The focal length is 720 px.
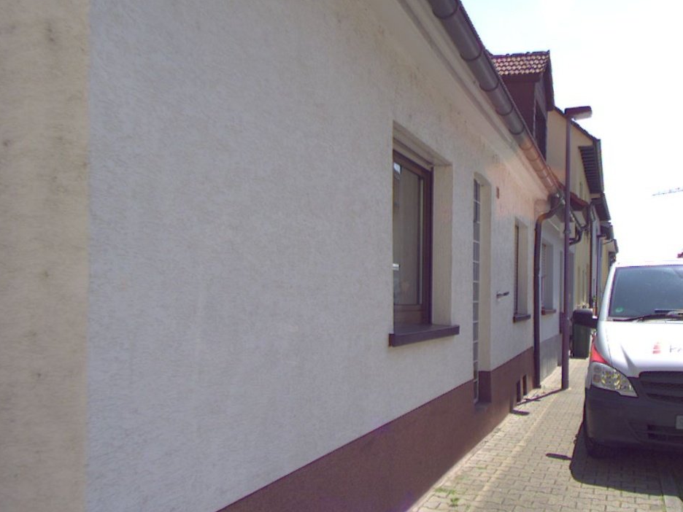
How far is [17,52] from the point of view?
217 centimetres

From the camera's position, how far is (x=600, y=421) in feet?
19.6

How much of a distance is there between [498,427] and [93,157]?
6433mm

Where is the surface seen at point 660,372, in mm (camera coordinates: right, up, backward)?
(2641, -925, -5727)

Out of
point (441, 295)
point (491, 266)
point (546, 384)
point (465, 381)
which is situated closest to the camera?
point (441, 295)

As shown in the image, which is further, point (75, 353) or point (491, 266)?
point (491, 266)

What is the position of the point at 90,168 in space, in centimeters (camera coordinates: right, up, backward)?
(-69, 23, -211)

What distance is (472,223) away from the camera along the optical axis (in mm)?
7251

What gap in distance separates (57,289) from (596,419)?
505cm

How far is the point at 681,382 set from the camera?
569 cm

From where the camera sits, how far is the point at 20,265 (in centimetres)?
214

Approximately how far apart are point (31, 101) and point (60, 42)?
0.18 meters

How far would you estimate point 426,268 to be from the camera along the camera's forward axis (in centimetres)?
597

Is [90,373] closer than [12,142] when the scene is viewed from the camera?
Yes

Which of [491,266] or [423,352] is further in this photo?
[491,266]

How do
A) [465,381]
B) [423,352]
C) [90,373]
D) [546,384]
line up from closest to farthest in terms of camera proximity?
1. [90,373]
2. [423,352]
3. [465,381]
4. [546,384]

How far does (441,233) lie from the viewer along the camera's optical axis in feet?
20.0

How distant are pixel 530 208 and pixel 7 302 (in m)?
9.86

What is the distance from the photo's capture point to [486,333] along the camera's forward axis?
766 centimetres

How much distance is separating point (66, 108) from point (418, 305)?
4.13m

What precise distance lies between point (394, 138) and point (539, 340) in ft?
24.5

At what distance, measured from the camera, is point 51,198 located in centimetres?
212

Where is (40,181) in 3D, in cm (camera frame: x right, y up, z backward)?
(-83, 20, -214)
